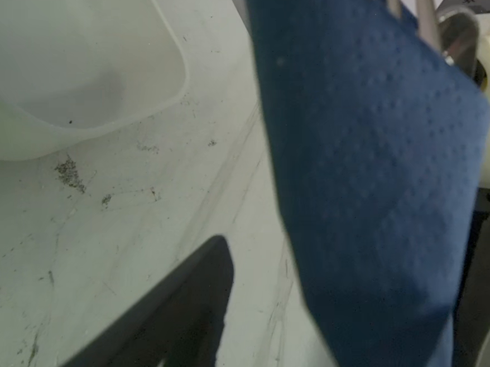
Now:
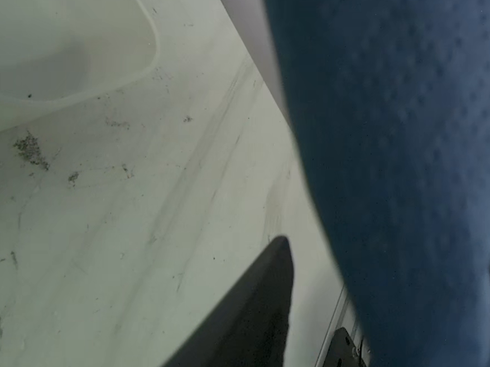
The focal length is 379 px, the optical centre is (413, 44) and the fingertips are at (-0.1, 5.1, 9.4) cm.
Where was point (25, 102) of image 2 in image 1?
[67, 130]
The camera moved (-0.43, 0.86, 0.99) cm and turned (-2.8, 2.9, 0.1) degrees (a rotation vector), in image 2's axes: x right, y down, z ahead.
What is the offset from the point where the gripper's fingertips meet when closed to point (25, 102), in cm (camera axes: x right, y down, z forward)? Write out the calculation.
In image 1: (67, 130)
Lens distortion: small, but non-square pixels can throw off triangulation
Estimated depth ≈ 22.7 cm
Right of the camera ≈ -23.4 cm
Down from the camera ≈ 3.3 cm
From the fingertips = (right, down, depth) − fingertips = (-23.4, 3.3, 22.7) − (-0.1, 5.1, 9.4) = (-23.3, -1.8, 13.3) cm
Is that point where the fingertips would close? no
